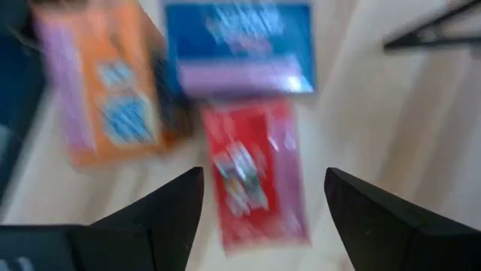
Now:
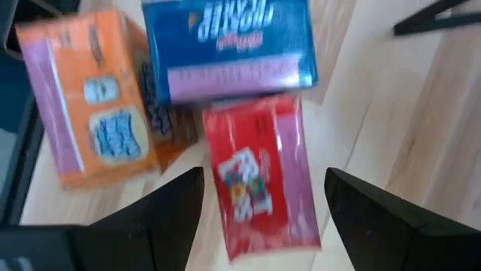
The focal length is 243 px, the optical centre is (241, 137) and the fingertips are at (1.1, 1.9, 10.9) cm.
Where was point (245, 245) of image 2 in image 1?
[239, 237]
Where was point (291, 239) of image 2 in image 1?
[284, 234]
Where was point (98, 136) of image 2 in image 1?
[110, 119]
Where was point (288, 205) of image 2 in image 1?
[281, 202]
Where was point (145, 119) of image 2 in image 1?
[156, 107]
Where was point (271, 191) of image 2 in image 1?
[266, 187]
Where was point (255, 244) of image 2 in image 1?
[249, 236]
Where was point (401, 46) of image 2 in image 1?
[390, 62]
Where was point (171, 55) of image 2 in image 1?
[186, 50]
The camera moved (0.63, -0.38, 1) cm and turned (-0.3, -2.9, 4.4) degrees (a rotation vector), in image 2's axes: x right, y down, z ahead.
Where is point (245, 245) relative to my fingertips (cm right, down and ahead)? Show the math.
Match in image 1: (239, 237)
Lens distortion: small
Without the rotation = (239, 237) rotated by (0.3, 2.9, -4.4) degrees = (259, 235)
Disparity in x = 259 − 245 = 14 px
Pixels from centre = 259 − 241 = 18 px
Depth = (focal length × move right − pixels from centre × move ahead) ÷ disparity = (243 × 0.63 − 18 × 1) ÷ 14 = (153.09 − 18) ÷ 14 = 135.09 ÷ 14 = 9.6 cm
Right of the camera = (x − centre x) × depth ÷ focal length = (245 − 241) × 9.6 ÷ 243 = 0.2 cm
Down from the camera = (y − centre y) × depth ÷ focal length = (245 − 137) × 9.6 ÷ 243 = 4.3 cm
Offset = (right, down, depth) − fingertips = (0.2, 4.3, 9.6) − (1.1, 1.9, 10.9) = (-0.9, 2.4, -1.3) cm
Between the fingers? no
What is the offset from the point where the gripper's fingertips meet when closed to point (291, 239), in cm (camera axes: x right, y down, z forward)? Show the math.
Match in image 1: (284, 234)
Lens distortion: small, but the parallax is too slight for a reliable depth
Estimated depth ≈ 10.2 cm
Right of the camera = (x − centre x) × depth ÷ focal length = (291 − 241) × 10.2 ÷ 243 = 2.1 cm
Down from the camera = (y − centre y) × depth ÷ focal length = (239 − 137) × 10.2 ÷ 243 = 4.3 cm
Offset = (right, down, depth) − fingertips = (2.1, 4.3, 10.2) − (1.1, 1.9, 10.9) = (1.0, 2.4, -0.7) cm
Between the fingers? no
